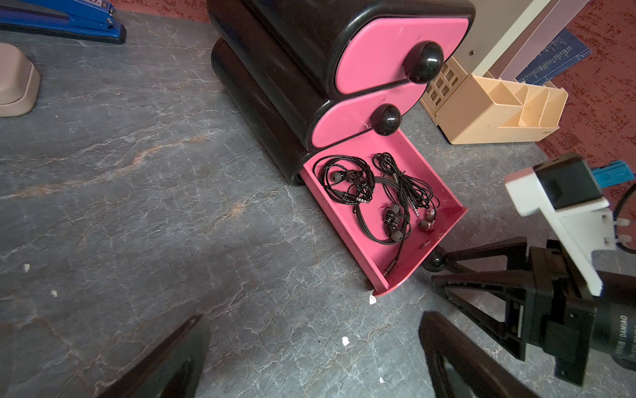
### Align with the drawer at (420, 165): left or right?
right

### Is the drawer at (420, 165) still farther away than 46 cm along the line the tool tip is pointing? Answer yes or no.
no

